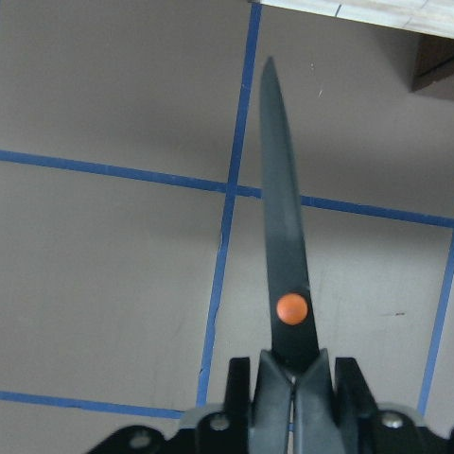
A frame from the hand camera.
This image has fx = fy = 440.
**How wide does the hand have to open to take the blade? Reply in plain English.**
I'd estimate 1.3 centimetres.

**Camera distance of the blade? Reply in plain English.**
14.8 centimetres, roughly.

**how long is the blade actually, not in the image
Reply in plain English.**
About 10.8 centimetres, I think.

